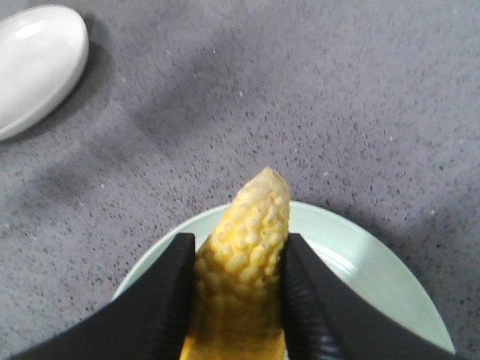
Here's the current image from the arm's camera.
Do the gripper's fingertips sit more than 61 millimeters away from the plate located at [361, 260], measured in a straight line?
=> Yes.
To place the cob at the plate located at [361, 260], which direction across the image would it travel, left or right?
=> right
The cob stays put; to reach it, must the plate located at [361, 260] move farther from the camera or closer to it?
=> closer
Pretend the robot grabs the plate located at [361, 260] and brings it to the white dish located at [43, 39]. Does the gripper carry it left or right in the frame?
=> left
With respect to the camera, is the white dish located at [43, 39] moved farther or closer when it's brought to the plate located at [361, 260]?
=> closer
